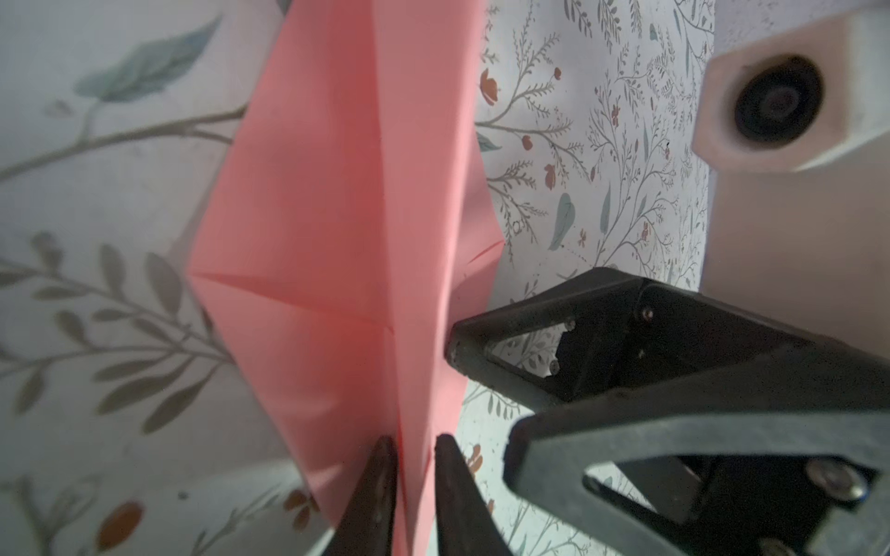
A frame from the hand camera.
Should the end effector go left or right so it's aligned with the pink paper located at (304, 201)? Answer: left
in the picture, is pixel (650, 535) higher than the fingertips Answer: no
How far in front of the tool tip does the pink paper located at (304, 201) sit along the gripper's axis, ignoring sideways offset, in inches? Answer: 0.6 in
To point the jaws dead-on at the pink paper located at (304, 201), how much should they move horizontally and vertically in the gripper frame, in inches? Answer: left by 1.1 in and up by 2.7 in
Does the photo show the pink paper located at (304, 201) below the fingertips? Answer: no
